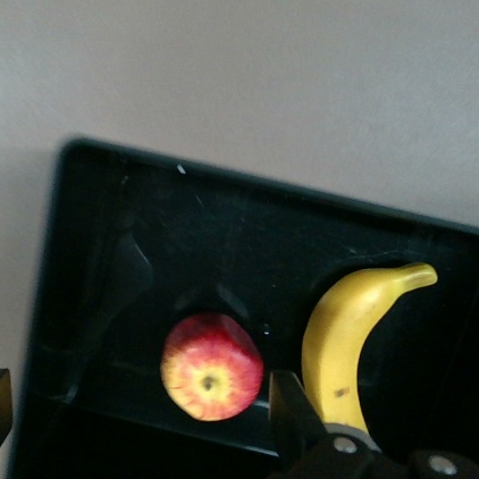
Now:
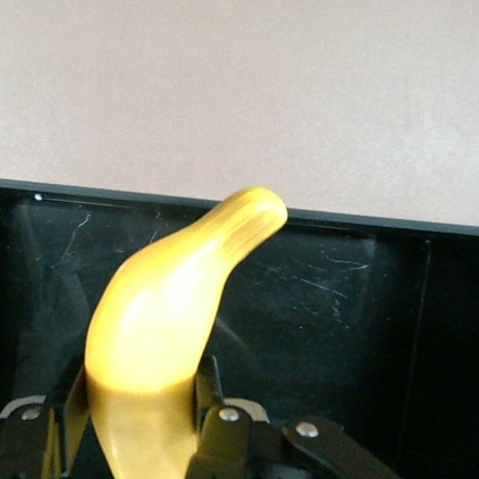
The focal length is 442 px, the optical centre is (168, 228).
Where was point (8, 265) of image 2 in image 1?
[120, 212]
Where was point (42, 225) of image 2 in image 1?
[152, 179]
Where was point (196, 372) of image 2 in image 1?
moved
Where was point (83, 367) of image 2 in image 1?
on the gripper
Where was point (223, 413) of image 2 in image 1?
on the gripper
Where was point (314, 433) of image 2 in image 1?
on the gripper
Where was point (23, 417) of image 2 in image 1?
on the gripper
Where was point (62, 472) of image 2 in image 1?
on the gripper
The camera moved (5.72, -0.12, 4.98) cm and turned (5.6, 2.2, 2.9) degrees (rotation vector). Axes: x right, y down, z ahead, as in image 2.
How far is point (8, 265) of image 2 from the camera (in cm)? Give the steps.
Same point in image 1: (120, 212)
Lens distortion: small
Without the rotation = (120, 212) rotated by (-5.6, -2.2, -2.9) degrees = (103, 258)
Disparity in x = 103 - 8 = 95 px
Pixels from centre = 103 - 168 = -65 px
Depth = (focal length * move right - pixels from centre * move ahead) / disparity = (442 * 5.72 - (-65) * 4.98) / 95 = (2528.24 - (-323.7)) / 95 = 2851.94 / 95 = 30.0 cm
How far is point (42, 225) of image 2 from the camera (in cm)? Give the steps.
Same point in image 1: (152, 179)
Lens distortion: small
Without the rotation = (152, 179) rotated by (-5.6, -2.2, -2.9) degrees = (134, 224)
Disparity in x = 134 - 42 = 92 px
Pixels from centre = 134 - 168 = -34 px
Depth = (focal length * move right - pixels from centre * move ahead) / disparity = (442 * 5.72 - (-34) * 4.98) / 92 = (2528.24 - (-169.32)) / 92 = 2697.56 / 92 = 29.3 cm
